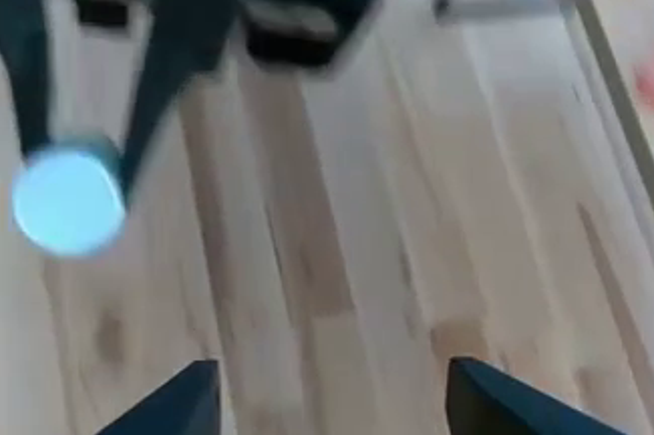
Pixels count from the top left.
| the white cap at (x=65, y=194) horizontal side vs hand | left |
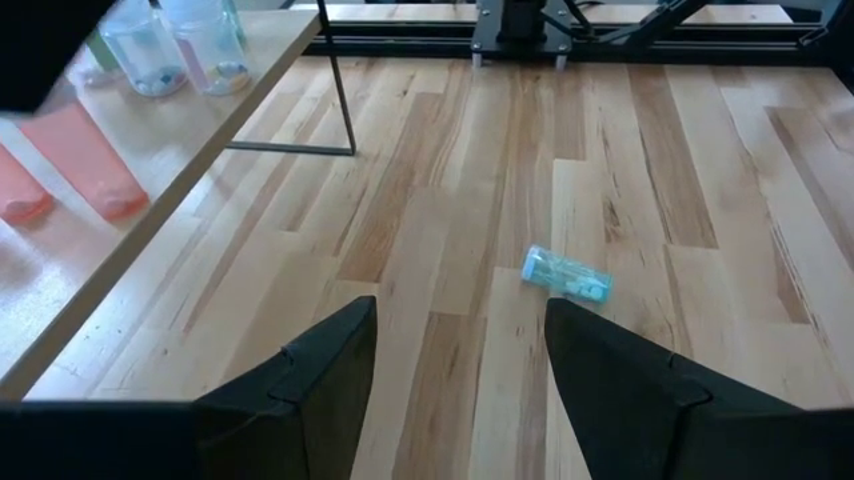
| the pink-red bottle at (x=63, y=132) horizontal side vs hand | left |
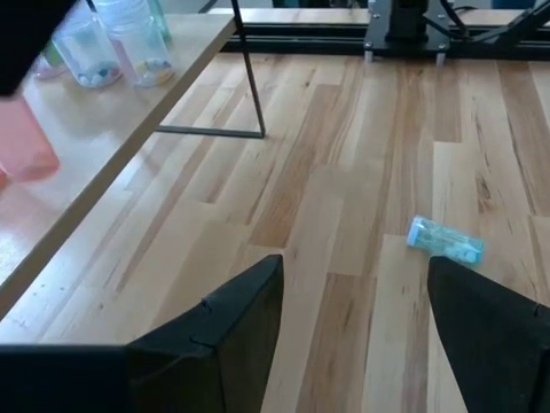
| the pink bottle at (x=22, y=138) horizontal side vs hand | left |
